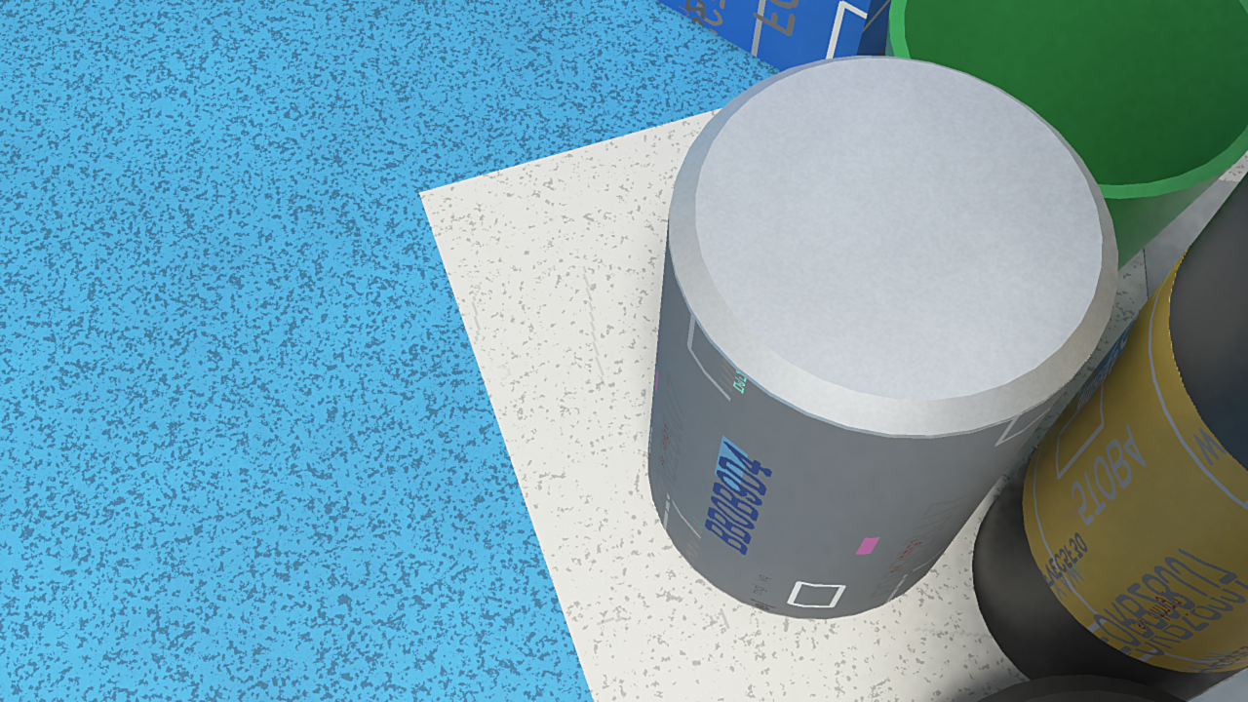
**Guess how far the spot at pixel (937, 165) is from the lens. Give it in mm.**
around 213 millimeters

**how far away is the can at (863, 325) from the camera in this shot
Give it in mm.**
around 198 millimeters

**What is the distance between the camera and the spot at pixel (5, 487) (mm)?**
around 301 millimeters

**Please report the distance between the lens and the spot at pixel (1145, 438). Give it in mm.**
around 203 millimeters

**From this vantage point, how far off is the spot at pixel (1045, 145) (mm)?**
around 215 millimeters

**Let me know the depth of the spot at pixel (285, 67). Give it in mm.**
around 360 millimeters

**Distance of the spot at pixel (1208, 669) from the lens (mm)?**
around 242 millimeters

